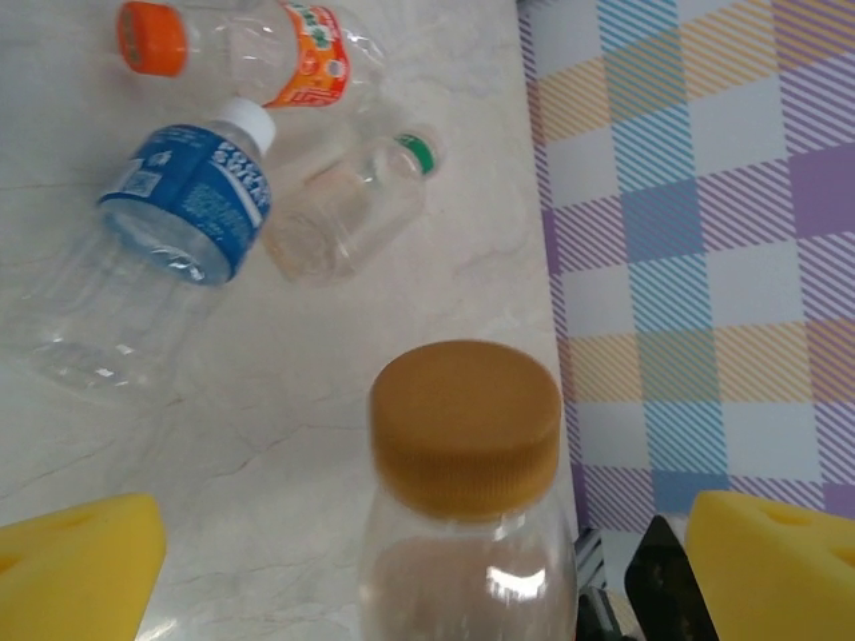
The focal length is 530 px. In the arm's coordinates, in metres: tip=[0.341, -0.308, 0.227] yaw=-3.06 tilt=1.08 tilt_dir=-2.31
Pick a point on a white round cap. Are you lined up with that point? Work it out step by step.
White round cap: pixel (242, 112)
Going straight down, the gripper lands at: (17, 469)
Offset right in the image ≈ 0.058 m
Offset up in the image ≈ 0.170 m
Image right, in the arm's axes = (cos(yaw), sin(yaw)) = (cos(-3.06), sin(-3.06)) = (-0.997, -0.082)
Image up, in the arm's axes = (-sin(yaw), cos(yaw)) = (0.082, -0.997)
Move = offset right * image right + offset up * image up = 0.058 * (-0.997, -0.082) + 0.170 * (0.082, -0.997) = (-0.044, -0.174) m
Target = tip + move = (0.341, -0.308) + (-0.044, -0.174) = (0.297, -0.482) m
Distance to move = sqrt((-0.044)^2 + (-0.174)^2) = 0.179 m
Lined up (within 0.02 m)? 0.179 >= 0.02, so no
